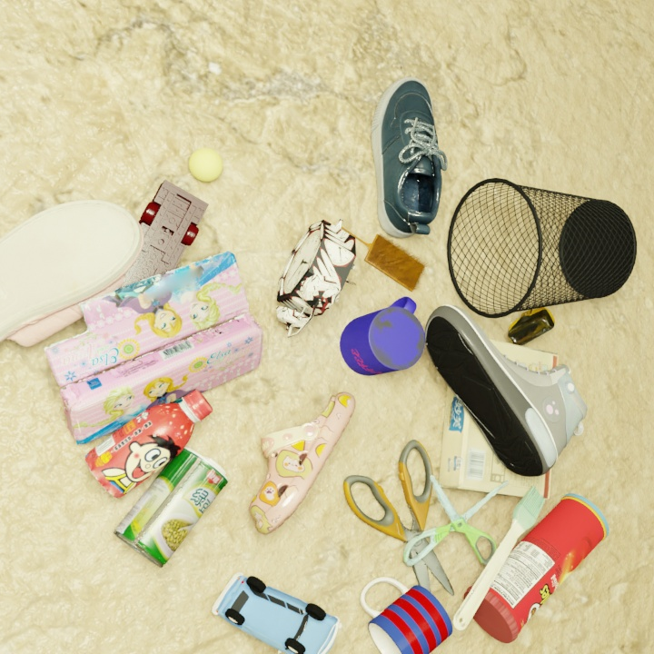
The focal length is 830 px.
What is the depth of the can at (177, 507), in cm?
92.0
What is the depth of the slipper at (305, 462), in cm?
99.3
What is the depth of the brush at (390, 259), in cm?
112.0
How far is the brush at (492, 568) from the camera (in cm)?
107.5
